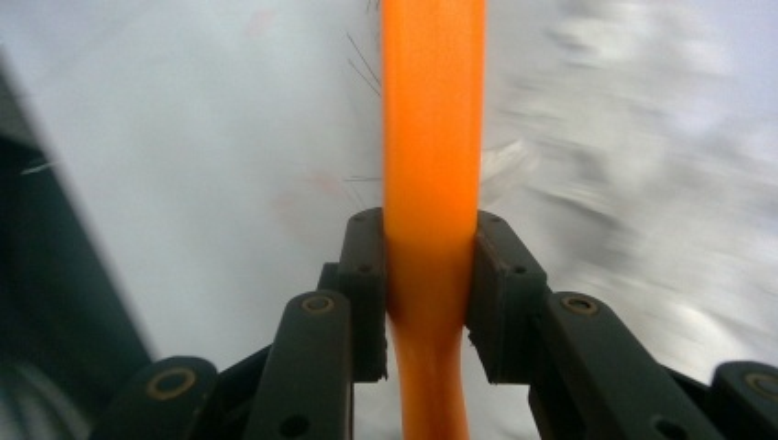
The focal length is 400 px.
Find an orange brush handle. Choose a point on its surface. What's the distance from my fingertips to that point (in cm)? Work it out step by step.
Where the fingertips would meet: at (419, 250), depth ≈ 11.2 cm
Orange brush handle: at (433, 28), depth ≈ 7.9 cm
Forward = object depth - fingertip depth = 7.9 - 11.2 = -3.3 cm
Right of the fingertips ≈ 0.0 cm
Down from the fingertips ≈ -4.6 cm
Straight-line distance = √(forward² + right² + down²) = √((-3.3)² + 0.0² + (-4.6)²) = 5.7 cm
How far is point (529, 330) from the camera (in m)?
0.077
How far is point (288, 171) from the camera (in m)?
0.168
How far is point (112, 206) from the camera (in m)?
0.181
